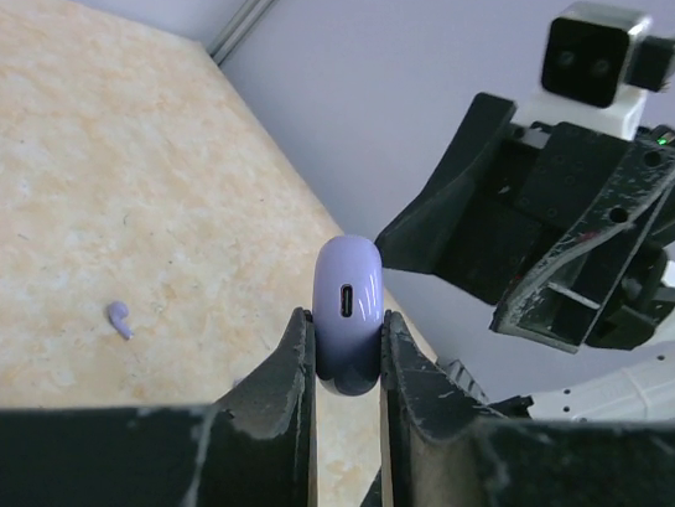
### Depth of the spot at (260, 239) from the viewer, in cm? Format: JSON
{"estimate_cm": 63.3}

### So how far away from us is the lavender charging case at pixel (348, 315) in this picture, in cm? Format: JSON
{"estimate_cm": 12.9}

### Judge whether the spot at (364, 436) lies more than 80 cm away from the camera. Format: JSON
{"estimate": false}

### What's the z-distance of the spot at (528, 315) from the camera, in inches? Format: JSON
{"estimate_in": 7.5}

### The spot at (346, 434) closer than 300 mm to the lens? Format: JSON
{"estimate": false}

